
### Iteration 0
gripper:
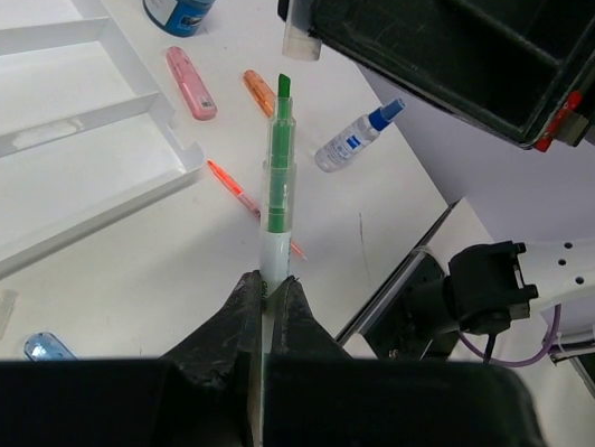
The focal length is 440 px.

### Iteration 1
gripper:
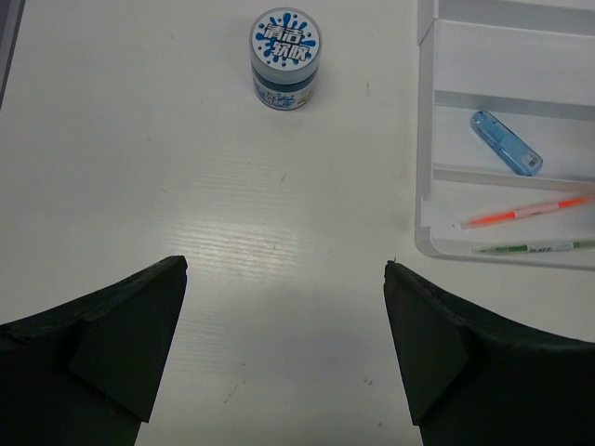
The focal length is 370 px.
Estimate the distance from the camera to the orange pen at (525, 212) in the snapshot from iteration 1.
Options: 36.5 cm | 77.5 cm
36.5 cm
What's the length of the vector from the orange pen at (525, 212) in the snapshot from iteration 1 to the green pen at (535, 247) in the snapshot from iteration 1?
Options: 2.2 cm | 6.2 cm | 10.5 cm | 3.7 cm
3.7 cm
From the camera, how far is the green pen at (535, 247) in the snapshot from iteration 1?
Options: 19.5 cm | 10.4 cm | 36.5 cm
36.5 cm
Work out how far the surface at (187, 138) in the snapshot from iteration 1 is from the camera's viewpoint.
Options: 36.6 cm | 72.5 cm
36.6 cm
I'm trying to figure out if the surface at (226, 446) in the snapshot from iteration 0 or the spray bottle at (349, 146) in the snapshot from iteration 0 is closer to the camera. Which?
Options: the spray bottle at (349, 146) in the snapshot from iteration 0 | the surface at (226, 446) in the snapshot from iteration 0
the surface at (226, 446) in the snapshot from iteration 0
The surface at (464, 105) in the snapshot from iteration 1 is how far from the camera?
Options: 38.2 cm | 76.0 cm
38.2 cm
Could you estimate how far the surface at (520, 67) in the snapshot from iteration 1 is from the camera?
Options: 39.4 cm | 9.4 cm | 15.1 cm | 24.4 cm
39.4 cm
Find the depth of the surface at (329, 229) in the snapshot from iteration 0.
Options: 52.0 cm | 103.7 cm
52.0 cm
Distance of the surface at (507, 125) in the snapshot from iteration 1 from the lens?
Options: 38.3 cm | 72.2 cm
38.3 cm
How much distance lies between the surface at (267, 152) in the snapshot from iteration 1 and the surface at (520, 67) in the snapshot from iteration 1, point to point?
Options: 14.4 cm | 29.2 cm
29.2 cm
